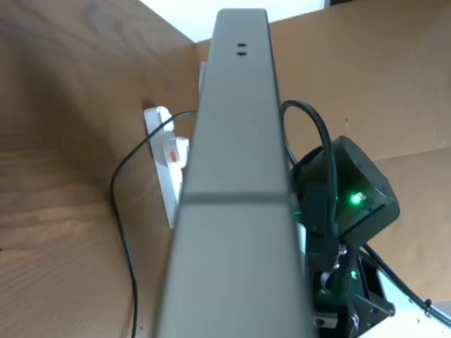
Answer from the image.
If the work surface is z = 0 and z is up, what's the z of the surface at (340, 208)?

Its height is 27.0 cm.

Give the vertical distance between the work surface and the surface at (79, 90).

Its height is 0.0 cm.

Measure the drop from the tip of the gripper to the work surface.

The tips are 23.4 cm up.

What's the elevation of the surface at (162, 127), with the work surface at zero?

Its height is 2.8 cm.

